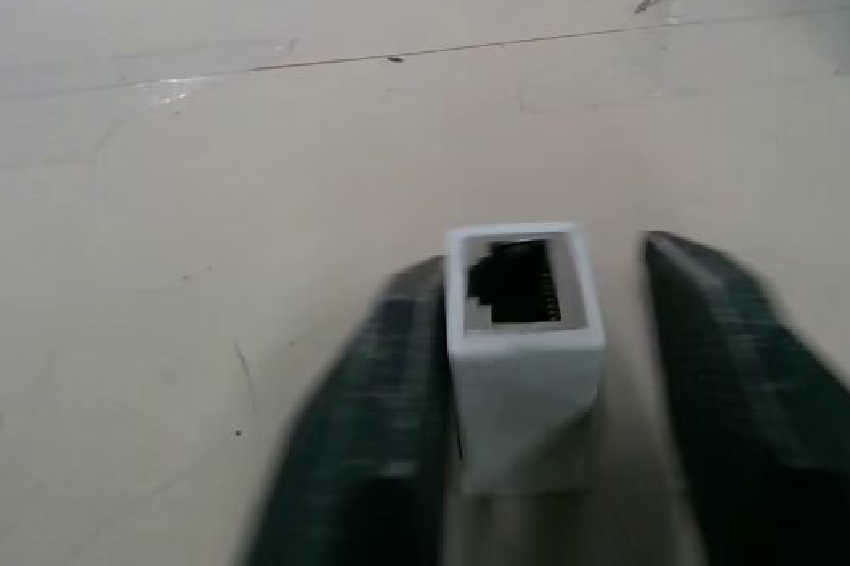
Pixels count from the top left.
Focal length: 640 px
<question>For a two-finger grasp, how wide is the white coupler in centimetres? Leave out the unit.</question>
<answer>2.0</answer>
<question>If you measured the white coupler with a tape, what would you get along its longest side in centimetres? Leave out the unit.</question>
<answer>3.8</answer>
